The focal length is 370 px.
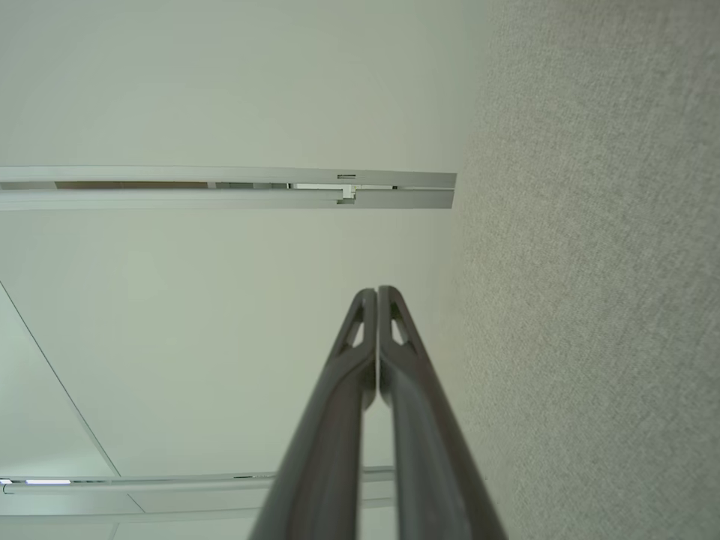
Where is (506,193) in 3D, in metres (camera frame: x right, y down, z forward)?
(0.109, -0.057, 0.273)

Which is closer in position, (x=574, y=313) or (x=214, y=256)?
(x=574, y=313)

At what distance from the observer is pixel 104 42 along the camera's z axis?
0.58m

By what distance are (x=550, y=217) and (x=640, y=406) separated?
10.9 cm

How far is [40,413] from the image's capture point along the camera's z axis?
3.421 ft

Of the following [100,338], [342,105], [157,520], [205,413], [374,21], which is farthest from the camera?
[157,520]

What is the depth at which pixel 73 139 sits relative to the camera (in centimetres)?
66.5

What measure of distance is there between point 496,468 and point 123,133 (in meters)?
0.77

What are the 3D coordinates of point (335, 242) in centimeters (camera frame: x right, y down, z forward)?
(-5.1, -5.9, 79.6)

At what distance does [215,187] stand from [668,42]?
721 mm

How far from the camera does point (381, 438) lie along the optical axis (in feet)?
3.78

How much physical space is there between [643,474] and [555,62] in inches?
8.63

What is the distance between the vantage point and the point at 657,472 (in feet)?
0.48

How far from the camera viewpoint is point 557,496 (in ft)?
0.69

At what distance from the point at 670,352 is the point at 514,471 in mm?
164

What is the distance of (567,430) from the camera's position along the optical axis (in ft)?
0.67

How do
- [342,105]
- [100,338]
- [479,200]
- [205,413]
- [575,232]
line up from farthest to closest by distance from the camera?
1. [205,413]
2. [100,338]
3. [342,105]
4. [479,200]
5. [575,232]

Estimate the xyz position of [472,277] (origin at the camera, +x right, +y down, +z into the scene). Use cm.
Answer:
(10.5, 0.7, 34.2)

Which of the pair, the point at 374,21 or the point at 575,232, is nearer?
the point at 575,232

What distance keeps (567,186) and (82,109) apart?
0.78 m

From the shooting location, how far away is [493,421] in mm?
295

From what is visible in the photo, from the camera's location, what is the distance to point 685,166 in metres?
0.13

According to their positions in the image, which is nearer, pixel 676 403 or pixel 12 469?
pixel 676 403
